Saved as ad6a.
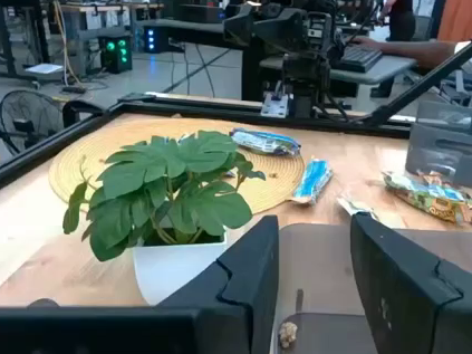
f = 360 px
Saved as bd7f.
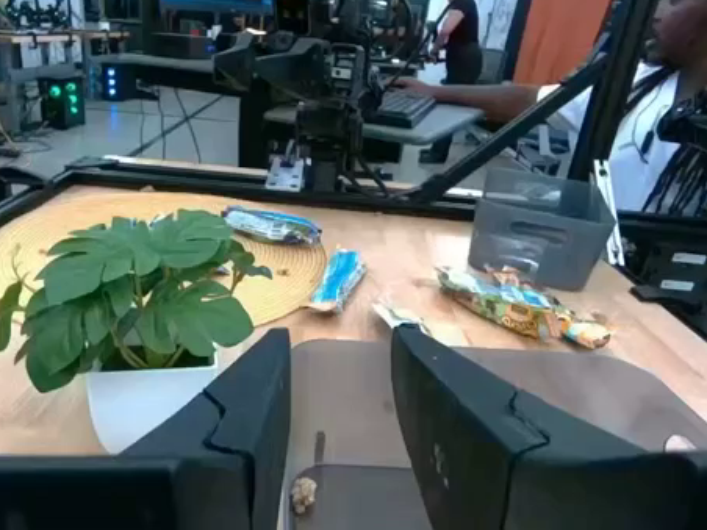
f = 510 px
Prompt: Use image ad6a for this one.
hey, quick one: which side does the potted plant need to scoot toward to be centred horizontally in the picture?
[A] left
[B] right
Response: B

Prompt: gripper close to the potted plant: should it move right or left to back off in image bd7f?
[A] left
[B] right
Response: B

